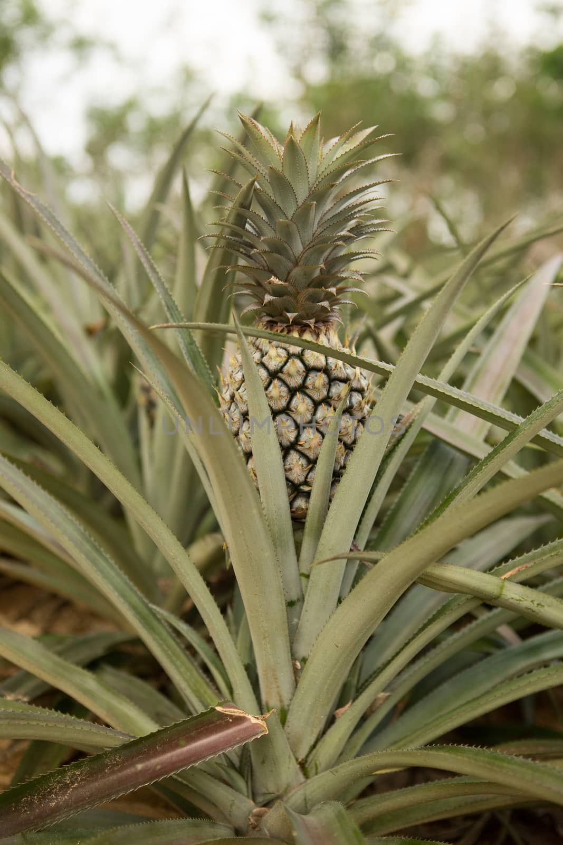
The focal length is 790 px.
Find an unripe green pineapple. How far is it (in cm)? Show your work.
Location: (301, 291)
Opposite edges: (297, 517), (317, 115)
Size in pixels = √((317 - 297)² + (517 - 115)²) = 402 px
Real size ≈ 33.1 cm
Distance = focal length · real size / size in pixels = 790 · 33.1 / 402 = 65.0 cm
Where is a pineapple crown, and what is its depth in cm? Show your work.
Location: (301, 221)
Opposite edges: (288, 330), (319, 112)
Size in pixels = √((319 - 288)² + (330 - 112)²) = 220 px
Real size ≈ 18.0 cm
Distance = focal length · real size / size in pixels = 790 · 18.0 / 220 = 64.6 cm
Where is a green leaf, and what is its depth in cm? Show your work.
Location: (371, 456)
Opposite edges: (294, 649), (506, 223)
Size in pixels = √((506 - 294)² + (649 - 223)²) = 476 px
Real size ≈ 35.6 cm
Distance = focal length · real size / size in pixels = 790 · 35.6 / 476 = 59.1 cm
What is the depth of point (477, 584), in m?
0.556
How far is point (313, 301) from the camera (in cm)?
66.2
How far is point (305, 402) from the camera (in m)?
0.646
